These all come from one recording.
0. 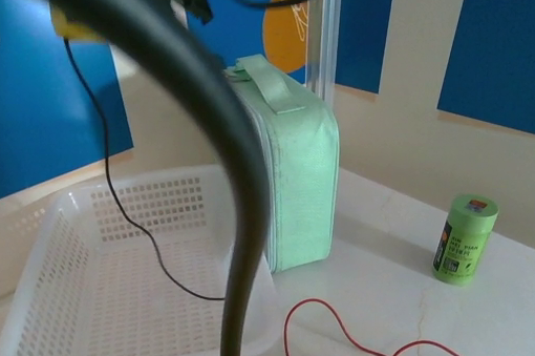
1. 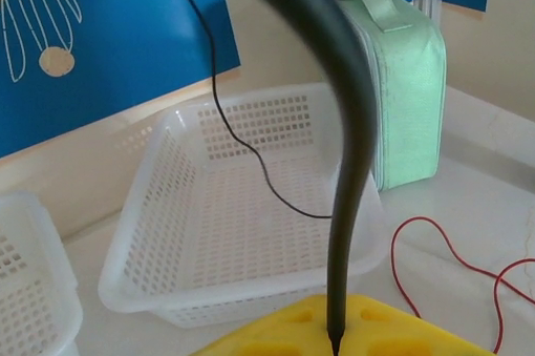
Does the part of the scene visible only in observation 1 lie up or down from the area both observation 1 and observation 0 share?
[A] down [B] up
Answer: [A] down
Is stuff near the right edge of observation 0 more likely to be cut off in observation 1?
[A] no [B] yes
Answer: [B] yes
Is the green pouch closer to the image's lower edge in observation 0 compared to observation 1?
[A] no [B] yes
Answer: [B] yes
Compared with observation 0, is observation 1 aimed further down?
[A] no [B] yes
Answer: [B] yes
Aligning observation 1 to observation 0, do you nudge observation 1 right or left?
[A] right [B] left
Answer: [B] left
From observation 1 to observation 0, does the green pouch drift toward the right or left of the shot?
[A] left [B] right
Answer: [A] left
